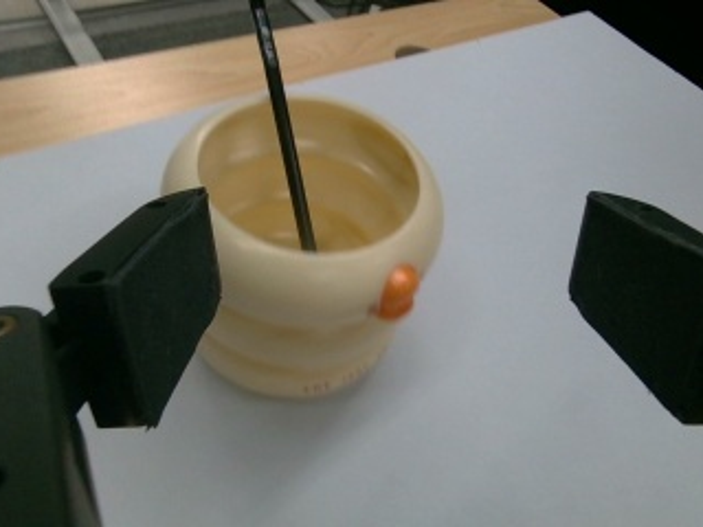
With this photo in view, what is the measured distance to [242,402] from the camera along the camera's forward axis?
0.215 metres

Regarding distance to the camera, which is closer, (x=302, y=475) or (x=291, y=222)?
(x=302, y=475)

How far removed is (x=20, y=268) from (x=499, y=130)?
326 millimetres

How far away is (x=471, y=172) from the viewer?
0.337 meters

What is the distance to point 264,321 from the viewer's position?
15.9cm

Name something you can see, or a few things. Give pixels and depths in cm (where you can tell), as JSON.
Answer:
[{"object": "small orange knob", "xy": [398, 290], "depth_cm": 15.5}, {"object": "pot", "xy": [310, 286], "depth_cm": 14.8}, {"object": "thin black stick", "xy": [282, 126]}]

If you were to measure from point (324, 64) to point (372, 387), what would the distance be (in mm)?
301

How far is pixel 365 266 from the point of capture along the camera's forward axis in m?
0.150

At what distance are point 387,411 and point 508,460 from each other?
61mm

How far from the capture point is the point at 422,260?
163 mm

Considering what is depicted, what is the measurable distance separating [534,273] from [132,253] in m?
0.260

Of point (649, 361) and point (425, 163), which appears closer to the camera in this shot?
point (649, 361)

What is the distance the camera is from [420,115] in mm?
368

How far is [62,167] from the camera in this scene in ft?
0.898

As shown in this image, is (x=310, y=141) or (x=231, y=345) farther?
(x=310, y=141)

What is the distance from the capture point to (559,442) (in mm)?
229

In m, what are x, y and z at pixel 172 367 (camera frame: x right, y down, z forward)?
(-0.031, 0.018, 0.085)

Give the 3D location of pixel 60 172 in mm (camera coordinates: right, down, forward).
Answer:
(-163, -51, 272)
